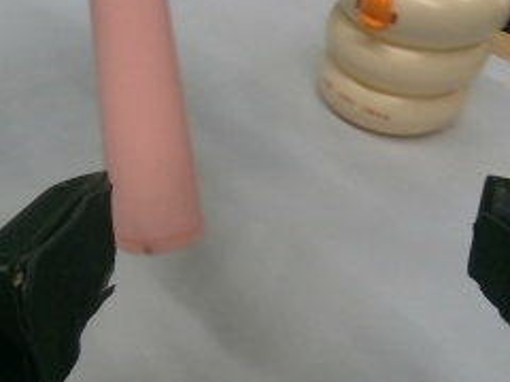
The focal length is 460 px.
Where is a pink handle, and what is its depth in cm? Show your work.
Position in the image: (158, 215)
Edge pixels: (101, 89), (179, 79)
Span in the image = √((179 − 101)² + (89 − 79)²) = 79 px
Actual span ≈ 2.5 cm
Distance from the camera = focal length × actual span ÷ span in the image = 460 × 2.5 ÷ 79 = 14.6 cm
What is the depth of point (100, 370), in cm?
18.8
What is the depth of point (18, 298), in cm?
6.3
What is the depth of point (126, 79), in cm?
14.7
